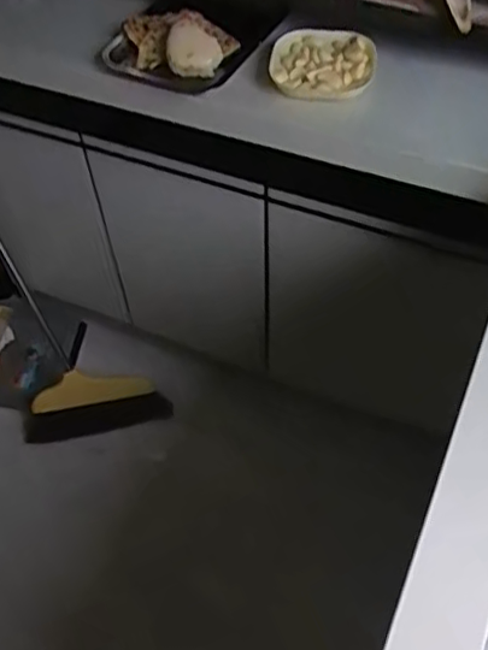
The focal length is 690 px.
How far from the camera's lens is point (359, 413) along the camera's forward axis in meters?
1.474

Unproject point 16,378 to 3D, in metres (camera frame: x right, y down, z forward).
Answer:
(-0.529, 0.125, 1.603)

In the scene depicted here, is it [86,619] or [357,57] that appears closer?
[357,57]

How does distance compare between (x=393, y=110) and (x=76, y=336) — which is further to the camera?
(x=76, y=336)

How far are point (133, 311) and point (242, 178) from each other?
0.688 m

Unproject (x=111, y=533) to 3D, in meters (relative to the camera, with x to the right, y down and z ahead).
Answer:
(-0.313, 0.495, 1.618)

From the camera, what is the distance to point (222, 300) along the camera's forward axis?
1632 millimetres

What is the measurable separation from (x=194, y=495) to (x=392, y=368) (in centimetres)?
54.6

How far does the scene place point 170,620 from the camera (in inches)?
63.43

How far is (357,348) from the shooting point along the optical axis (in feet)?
4.669

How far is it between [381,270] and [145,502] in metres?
0.765

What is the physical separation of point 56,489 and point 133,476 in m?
0.181

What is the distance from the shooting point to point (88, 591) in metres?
1.640

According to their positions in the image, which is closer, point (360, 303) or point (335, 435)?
point (360, 303)

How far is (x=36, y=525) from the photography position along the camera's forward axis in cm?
161.6

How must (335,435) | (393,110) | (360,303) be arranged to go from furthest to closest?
(335,435), (360,303), (393,110)

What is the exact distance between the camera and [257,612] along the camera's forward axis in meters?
1.589

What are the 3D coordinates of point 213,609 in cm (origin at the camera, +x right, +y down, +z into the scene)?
(-7.1, 67.1, 160.5)

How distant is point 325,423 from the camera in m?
1.514

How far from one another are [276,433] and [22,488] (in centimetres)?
60.7

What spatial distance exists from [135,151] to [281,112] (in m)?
0.329

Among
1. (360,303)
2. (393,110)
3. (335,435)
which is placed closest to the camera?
(393,110)

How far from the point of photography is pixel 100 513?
1610 mm
